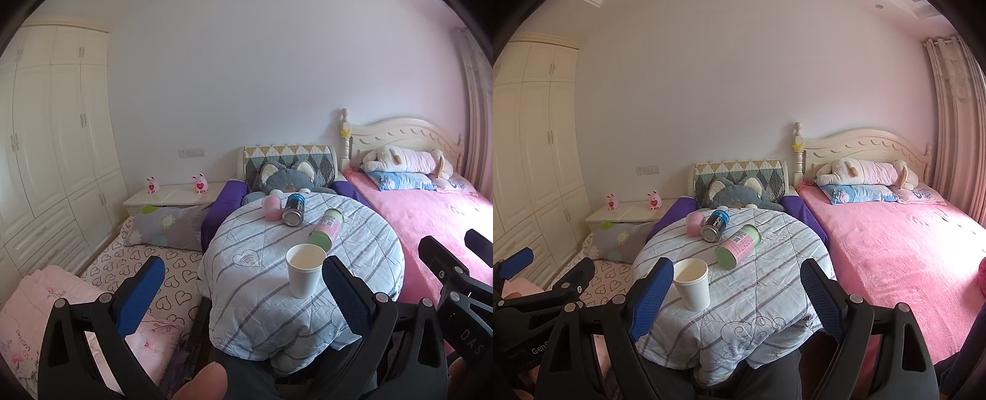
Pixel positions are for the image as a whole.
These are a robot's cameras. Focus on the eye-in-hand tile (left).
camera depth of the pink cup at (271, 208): 58.1 centimetres
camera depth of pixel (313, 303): 30.9 centimetres
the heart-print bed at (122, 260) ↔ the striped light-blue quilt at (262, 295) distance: 115.1 centimetres
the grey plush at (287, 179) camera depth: 119.9 centimetres
